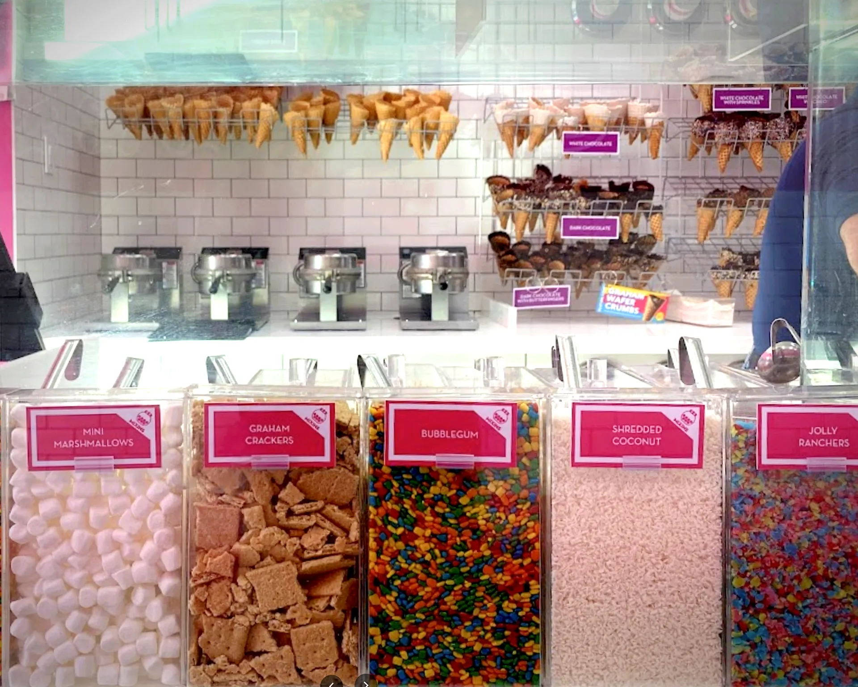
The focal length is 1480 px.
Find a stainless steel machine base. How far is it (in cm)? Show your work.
Location: (333, 325)
Opposite edges: (291, 320), (365, 321)
Span in pixels = sqrt((365 - 291)**2 + (321 - 320)**2) = 74 px
Real span ~ 24.0 cm
Depth = focal length * real span / span in pixels = 1480 * 24.0 / 74 = 480.0 cm
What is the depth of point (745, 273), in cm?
492.1
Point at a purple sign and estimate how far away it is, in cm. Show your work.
Location: (591, 142)
Opposite edges: (563, 142), (619, 143)
Span in pixels = sqrt((619 - 563)**2 + (143 - 142)**2) = 56 px
Real span ~ 18.2 cm
Depth = focal length * real span / span in pixels = 1480 * 18.2 / 56 = 481.0 cm
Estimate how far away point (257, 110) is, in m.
4.869
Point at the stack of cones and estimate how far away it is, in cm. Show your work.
Location: (198, 112)
Opposite edges: (111, 110), (275, 113)
Span in pixels = sqrt((275 - 111)**2 + (113 - 110)**2) = 164 px
Real span ~ 54.2 cm
Depth = focal length * real span / span in pixels = 1480 * 54.2 / 164 = 489.1 cm
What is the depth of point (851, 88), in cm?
281.5
